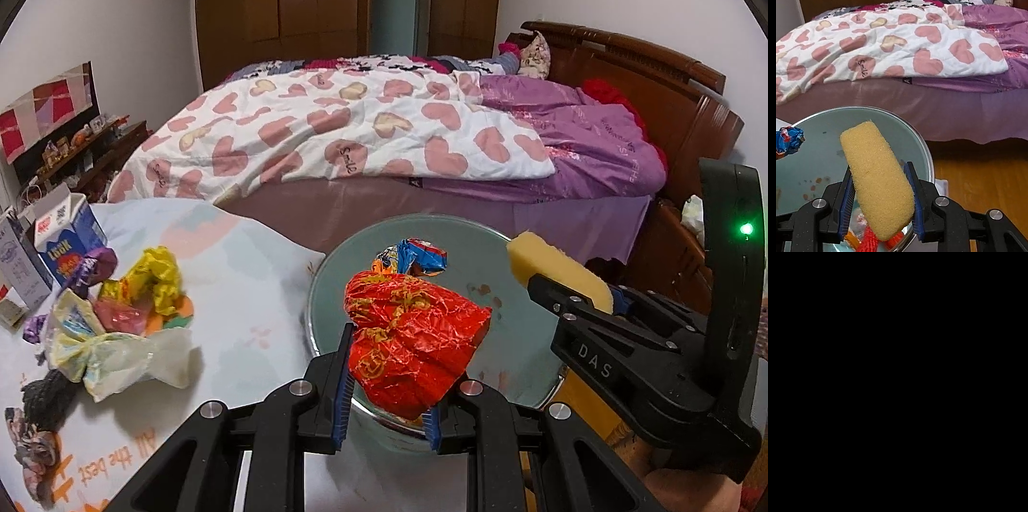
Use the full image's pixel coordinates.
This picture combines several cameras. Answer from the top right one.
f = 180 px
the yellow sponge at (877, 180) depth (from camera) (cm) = 9.6
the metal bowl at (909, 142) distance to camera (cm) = 21.2
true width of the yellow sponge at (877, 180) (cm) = 2.9
